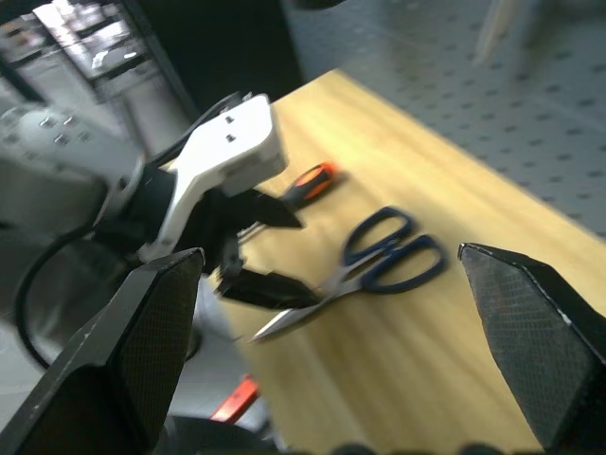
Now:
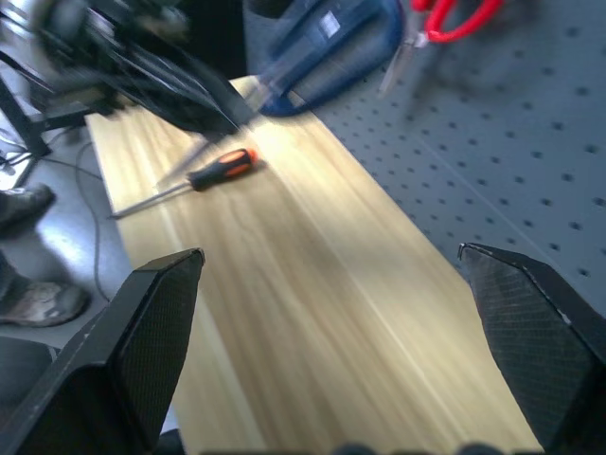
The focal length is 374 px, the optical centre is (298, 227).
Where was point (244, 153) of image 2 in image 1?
[321, 169]
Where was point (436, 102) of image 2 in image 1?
[566, 45]
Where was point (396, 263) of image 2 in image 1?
hidden
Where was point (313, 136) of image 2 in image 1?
[393, 130]
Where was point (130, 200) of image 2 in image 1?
hidden
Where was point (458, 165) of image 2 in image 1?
out of view
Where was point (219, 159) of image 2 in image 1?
[295, 183]
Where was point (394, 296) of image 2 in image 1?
hidden
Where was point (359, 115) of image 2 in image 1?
[447, 92]
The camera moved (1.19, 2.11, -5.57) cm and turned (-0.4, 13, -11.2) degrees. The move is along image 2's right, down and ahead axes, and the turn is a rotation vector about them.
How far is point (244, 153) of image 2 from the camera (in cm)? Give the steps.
Match in image 1: (321, 169)
Lens distortion: small
Without the rotation = (321, 169) rotated by (0.4, -13, 11.2) degrees = (247, 163)
Parallax in y = 163 - 153 = 10 px
Pixels from centre = 163 - 227 = -64 px
Depth = (focal length * move down - pixels from centre * move ahead) / parallax = (374 * 2.11 - (-64) * (-5.57)) / 10 = (789.14 - 356.48) / 10 = 432.66 / 10 = 43.3 cm
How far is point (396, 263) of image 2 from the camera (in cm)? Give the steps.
Match in image 1: hidden, so can't triangulate
Estimated depth ≈ 38.0 cm
